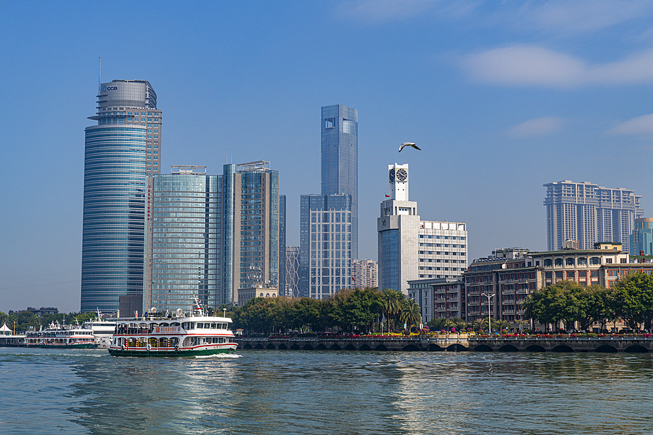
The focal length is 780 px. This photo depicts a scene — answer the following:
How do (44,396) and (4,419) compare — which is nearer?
(4,419)

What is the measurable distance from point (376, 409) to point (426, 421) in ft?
23.8

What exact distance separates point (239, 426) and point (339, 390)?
2397 cm

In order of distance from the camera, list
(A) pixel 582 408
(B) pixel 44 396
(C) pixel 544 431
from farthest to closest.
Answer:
(B) pixel 44 396, (A) pixel 582 408, (C) pixel 544 431

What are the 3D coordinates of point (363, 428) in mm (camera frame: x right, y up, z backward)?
(2603, -14882, -55031)

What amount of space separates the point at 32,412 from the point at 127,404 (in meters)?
8.23

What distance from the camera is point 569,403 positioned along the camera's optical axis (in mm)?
67125

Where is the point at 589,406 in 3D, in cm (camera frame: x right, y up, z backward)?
(2188, -1577, -6494)

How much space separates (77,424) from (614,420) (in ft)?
131

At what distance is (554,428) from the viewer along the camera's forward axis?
54.5m

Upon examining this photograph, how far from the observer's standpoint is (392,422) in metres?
58.0

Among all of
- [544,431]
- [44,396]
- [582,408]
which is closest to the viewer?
[544,431]

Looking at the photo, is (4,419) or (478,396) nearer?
(4,419)

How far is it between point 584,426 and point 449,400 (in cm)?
1709

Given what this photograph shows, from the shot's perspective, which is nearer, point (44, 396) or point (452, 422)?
point (452, 422)

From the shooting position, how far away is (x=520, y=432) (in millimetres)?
52969

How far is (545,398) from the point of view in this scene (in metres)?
70.9

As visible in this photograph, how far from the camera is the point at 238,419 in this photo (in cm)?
6044

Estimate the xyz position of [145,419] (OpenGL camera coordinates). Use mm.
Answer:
(-14027, -15670, -60375)

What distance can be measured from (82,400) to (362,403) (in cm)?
2628

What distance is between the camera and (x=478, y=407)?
65062 millimetres

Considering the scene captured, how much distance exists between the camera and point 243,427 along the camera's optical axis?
56281 millimetres

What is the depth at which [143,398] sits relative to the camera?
7438 centimetres
